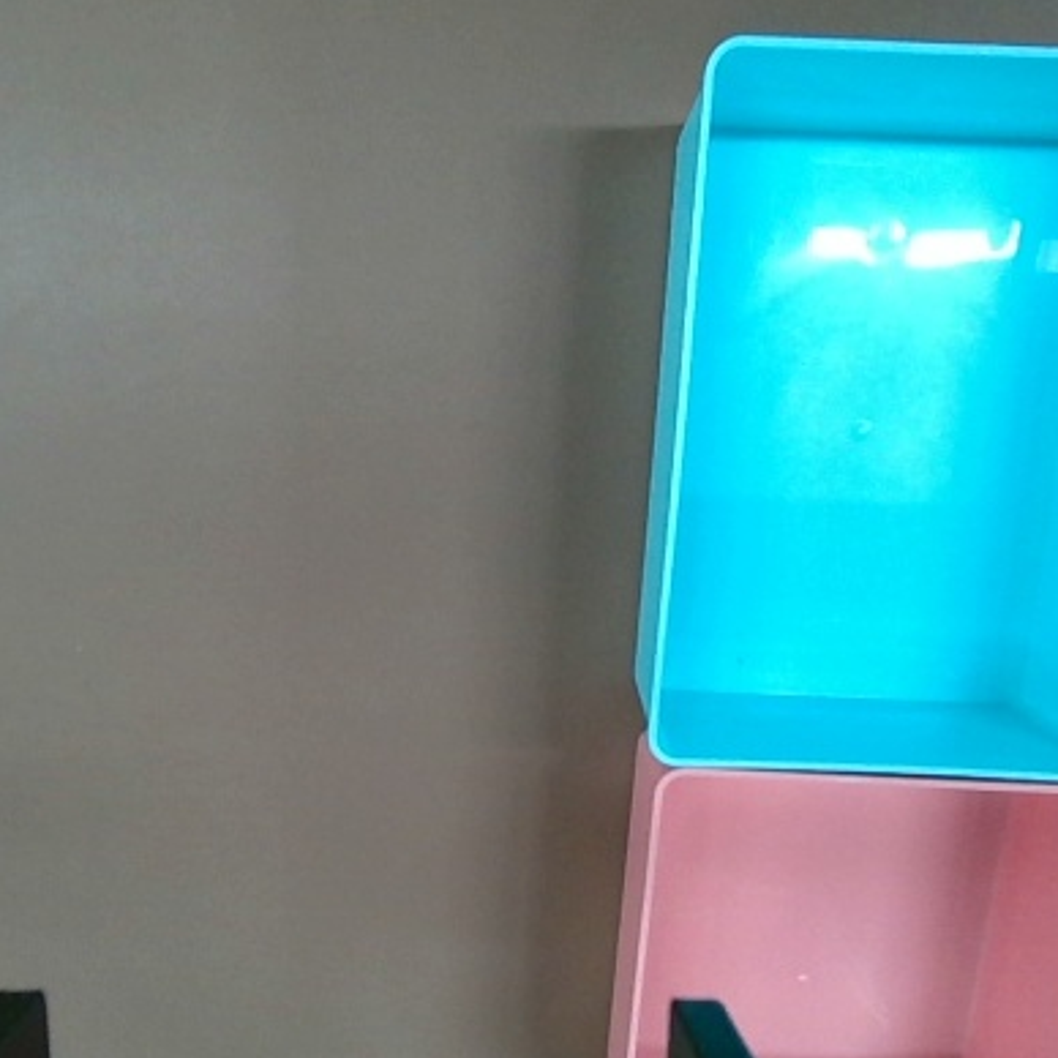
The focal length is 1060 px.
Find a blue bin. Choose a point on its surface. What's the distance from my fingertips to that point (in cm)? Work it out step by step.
Where the fingertips would meet: pixel (368, 1021), depth ≈ 16.4 cm
Blue bin: pixel (955, 276), depth ≈ 55.3 cm
Forward = object depth - fingertip depth = 55.3 - 16.4 = 38.9 cm
Right of the fingertips ≈ 28.4 cm
Down from the fingertips ≈ -25.0 cm
Total distance = sqrt(forward^2 + right^2 + down^2) = sqrt(38.9^2 + 28.4^2 + (-25.0)^2) = 54.3 cm
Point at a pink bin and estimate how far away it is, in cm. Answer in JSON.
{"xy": [906, 939], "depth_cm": 62.9}
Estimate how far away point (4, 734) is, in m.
0.61
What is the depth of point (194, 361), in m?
0.57
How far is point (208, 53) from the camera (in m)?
0.53
